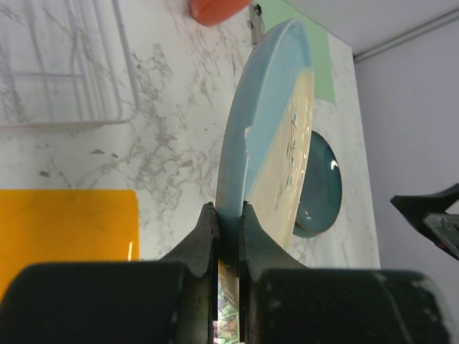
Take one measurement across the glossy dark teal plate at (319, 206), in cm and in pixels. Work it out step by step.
Real size ≈ 20.5 cm
Opposite edges: (313, 236), (330, 147)
Size in the image = √((330 − 313)² + (236 − 147)²) = 91 px
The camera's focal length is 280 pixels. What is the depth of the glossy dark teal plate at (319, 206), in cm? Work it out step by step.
Depth = focal length × real size ÷ size in the image = 280 × 20.5 ÷ 91 = 63.1 cm
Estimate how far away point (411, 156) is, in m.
0.808
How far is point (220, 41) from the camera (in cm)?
50.7
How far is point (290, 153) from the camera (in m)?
0.233
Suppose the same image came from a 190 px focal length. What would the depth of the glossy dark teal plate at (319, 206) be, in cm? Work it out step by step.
Depth = focal length × real size ÷ size in the image = 190 × 20.5 ÷ 91 = 42.8 cm
